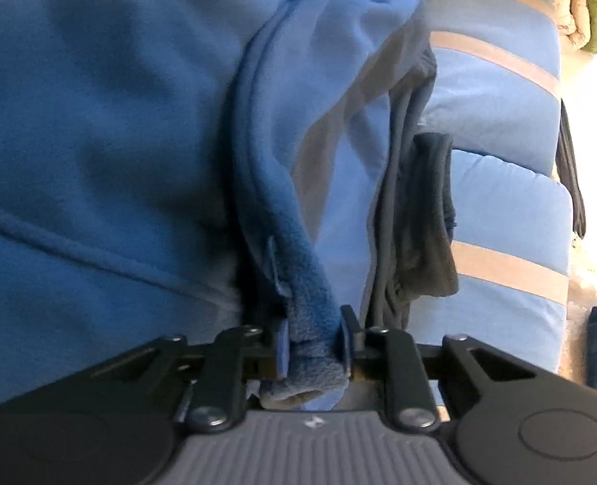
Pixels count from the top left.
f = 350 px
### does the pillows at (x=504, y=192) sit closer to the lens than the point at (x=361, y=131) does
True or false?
false

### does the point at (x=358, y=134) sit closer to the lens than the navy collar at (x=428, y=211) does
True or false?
true

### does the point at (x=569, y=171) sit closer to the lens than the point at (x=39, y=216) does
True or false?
false

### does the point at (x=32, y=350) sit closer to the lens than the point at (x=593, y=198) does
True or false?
true

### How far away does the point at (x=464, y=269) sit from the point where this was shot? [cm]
about 45.2 centimetres

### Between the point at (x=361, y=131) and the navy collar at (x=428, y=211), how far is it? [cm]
about 13.4 centimetres

